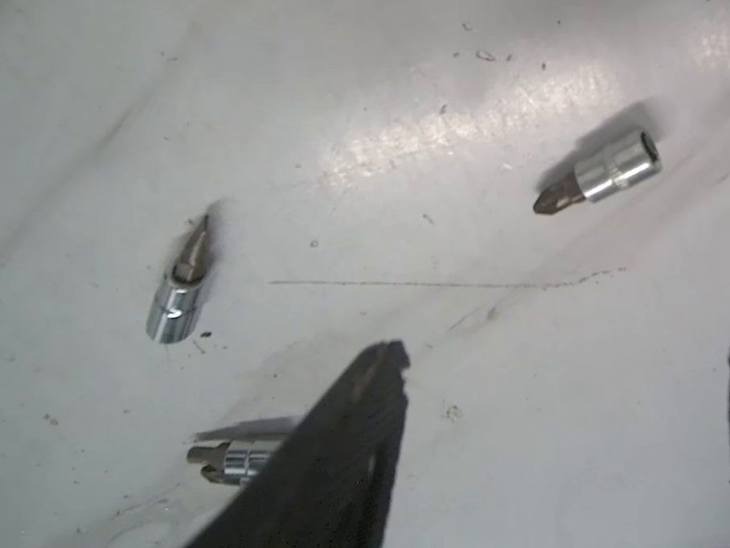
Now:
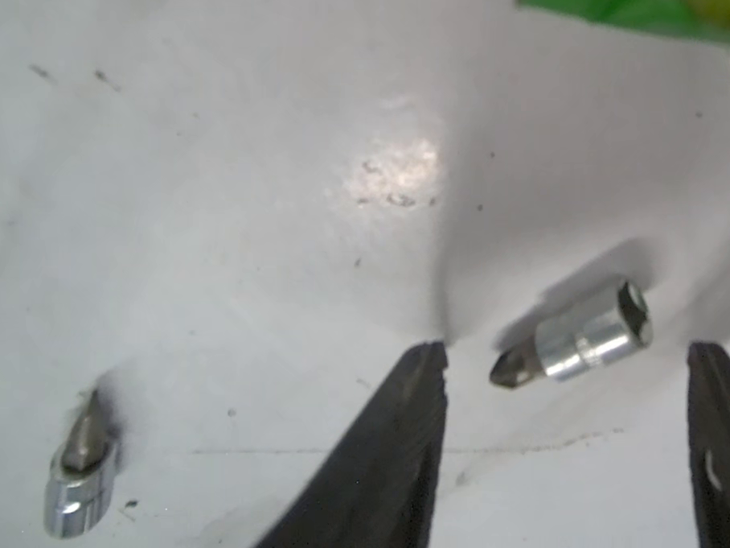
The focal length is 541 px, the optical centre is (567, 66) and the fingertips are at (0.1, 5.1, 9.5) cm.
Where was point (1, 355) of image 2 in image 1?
[131, 181]
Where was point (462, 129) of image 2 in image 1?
[538, 1]
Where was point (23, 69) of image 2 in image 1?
out of view
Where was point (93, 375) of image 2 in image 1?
[205, 204]
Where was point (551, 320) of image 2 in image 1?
[586, 160]
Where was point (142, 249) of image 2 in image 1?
[275, 89]
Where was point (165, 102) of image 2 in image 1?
out of view
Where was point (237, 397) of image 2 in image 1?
[321, 228]
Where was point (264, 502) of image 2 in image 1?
[321, 336]
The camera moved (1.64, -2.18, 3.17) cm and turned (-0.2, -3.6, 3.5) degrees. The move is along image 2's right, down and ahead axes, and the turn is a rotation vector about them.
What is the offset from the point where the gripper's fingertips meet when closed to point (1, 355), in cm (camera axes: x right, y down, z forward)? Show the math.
In image 1: (131, 181)
Lens distortion: small
Without the rotation = (131, 181) rotated by (0.2, 3.6, -3.5) degrees = (192, 198)
Parallax in x = 192 - 1 = 191 px
Pixels from centre = 192 - 567 = -375 px
Depth = (focal length * move right - pixels from centre * move ahead) / parallax = (541 * 1.64 - (-375) * 3.17) / 191 = (887.24 - (-1188.75)) / 191 = 2075.99 / 191 = 10.9 cm
Right of the camera ≈ -11.5 cm
Down from the camera ≈ 5.4 cm
From the fingertips = (right, down, depth) - fingertips = (-11.5, 5.4, 10.9) - (0.1, 5.1, 9.5) = (-11.6, 0.3, 1.4) cm
If I closed now, would that point be between the fingertips? no
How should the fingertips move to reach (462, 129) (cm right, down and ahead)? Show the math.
In image 1: (538, 1)
Lens distortion: small, but non-square pixels can throw off triangulation
Estimated depth ≈ 8.1 cm
Right of the camera = (x - centre x) * depth / focal length = (462 - 567) * 8.1 / 541 = -1.6 cm
Down from the camera = (y - centre y) * depth / focal length = (129 - 66) * 8.1 / 541 = 0.9 cm
From the fingertips = (right, down, depth) - fingertips = (-1.6, 0.9, 8.1) - (0.1, 5.1, 9.5) = (-1.7, -4.2, -1.4) cm
If I closed now, would that point be between the fingertips? no
